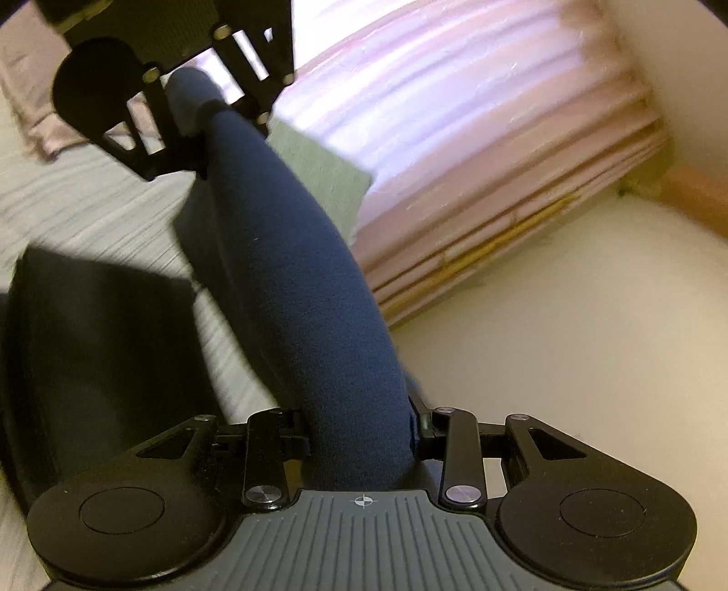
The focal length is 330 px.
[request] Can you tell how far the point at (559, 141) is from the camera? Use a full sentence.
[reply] In camera coordinates, the point at (559, 141) has a depth of 1454 mm.
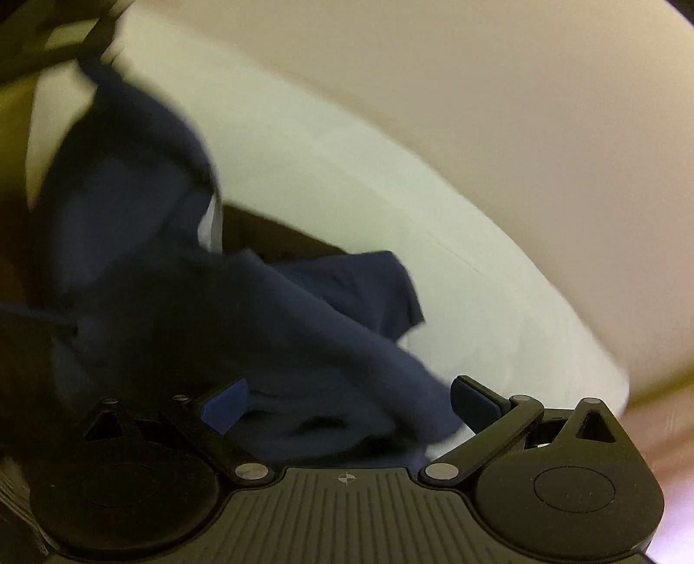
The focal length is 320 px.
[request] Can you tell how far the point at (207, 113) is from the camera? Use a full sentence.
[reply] In camera coordinates, the point at (207, 113) has a depth of 226 mm.
